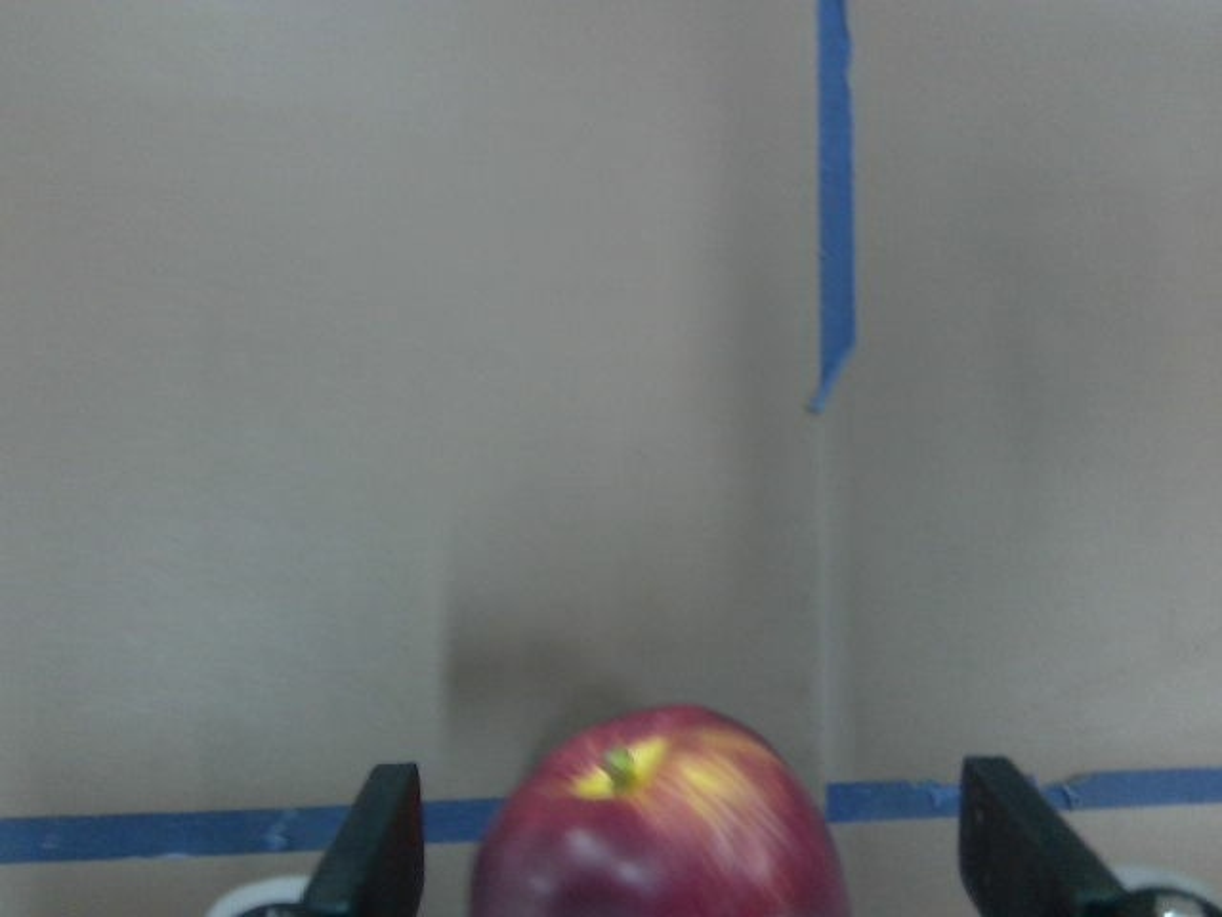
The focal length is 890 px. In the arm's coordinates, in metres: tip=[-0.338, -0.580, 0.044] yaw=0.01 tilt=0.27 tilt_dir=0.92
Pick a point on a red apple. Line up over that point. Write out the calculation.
Red apple: pixel (663, 812)
Spot straight below the gripper: (669, 763)
Offset right in the picture ≈ -0.002 m
Offset up in the picture ≈ -0.008 m
Picture right, in the arm's axes = (cos(yaw), sin(yaw)) = (cos(0.01), sin(0.01)) = (1.000, 0.010)
Picture up, in the arm's axes = (-sin(yaw), cos(yaw)) = (-0.010, 1.000)
Move = offset right · picture right + offset up · picture up = -0.002 · (1.000, 0.010) + (-0.008) · (-0.010, 1.000) = (-0.002, -0.008) m
Target = tip + move = (-0.338, -0.580) + (-0.002, -0.008) = (-0.340, -0.588) m
Length of the move = √((-0.002)² + (-0.008)²) = 0.008 m
Lined up before the move (within 0.02 m)? 0.008 < 0.02, so yes
